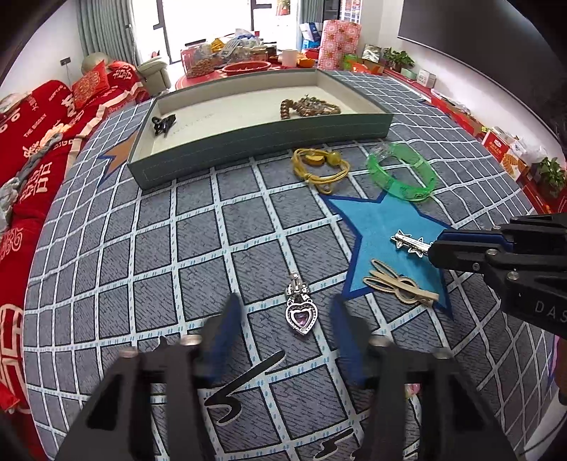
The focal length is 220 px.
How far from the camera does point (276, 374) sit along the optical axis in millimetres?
104

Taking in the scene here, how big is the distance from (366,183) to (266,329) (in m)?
0.147

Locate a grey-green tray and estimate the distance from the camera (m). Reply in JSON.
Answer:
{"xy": [255, 149], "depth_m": 0.193}

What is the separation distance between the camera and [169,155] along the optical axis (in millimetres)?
161

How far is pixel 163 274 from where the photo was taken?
134 millimetres

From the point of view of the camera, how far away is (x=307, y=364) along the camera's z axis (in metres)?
0.107

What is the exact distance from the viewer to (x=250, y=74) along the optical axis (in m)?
0.282

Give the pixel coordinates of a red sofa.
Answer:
(39, 142)

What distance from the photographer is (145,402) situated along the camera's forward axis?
44 millimetres

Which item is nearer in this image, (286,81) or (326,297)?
(326,297)

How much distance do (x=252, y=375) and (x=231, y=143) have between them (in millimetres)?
180

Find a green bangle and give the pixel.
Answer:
[402,170]

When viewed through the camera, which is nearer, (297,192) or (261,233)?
(261,233)

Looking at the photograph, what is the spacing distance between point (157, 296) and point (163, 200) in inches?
3.55

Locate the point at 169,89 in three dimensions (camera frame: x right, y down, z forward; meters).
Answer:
(-1.297, -1.696, 1.730)

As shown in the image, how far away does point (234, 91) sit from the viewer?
11.65 inches

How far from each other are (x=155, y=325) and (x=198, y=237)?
0.230ft

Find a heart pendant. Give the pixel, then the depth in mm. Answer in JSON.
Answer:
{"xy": [301, 314], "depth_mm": 120}

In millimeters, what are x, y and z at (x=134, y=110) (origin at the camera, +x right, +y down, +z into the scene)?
(-322, -281, 319)

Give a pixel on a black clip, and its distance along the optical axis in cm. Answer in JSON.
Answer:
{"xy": [163, 124], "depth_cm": 22.1}

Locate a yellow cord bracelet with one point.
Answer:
(321,165)

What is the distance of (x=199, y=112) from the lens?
0.860 feet

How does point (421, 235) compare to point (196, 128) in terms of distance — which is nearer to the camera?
point (421, 235)
